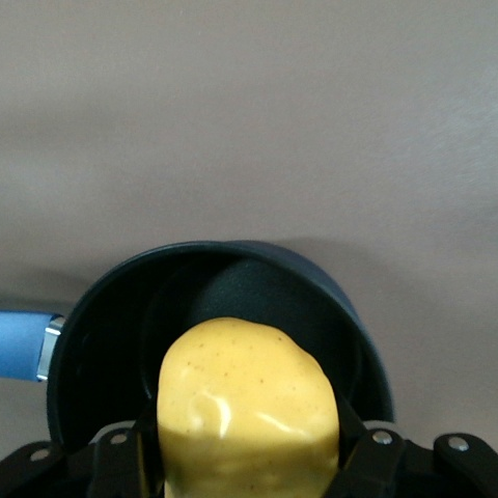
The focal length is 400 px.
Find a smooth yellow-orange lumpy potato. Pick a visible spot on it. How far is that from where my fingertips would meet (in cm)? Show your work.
Where the fingertips would meet: pixel (251, 396), depth ≈ 16.4 cm
Smooth yellow-orange lumpy potato: pixel (248, 424), depth ≈ 11.0 cm
Ahead = object depth − fingertip depth = 11.0 − 16.4 = -5.4 cm
Right of the fingertips ≈ 0.3 cm
Down from the fingertips ≈ -1.2 cm
Distance = √(ahead² + right² + down²) = √((-5.4)² + 0.3² + (-1.2)²) = 5.5 cm
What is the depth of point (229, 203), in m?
0.257
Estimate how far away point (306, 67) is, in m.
0.243
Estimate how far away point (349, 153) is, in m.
0.245
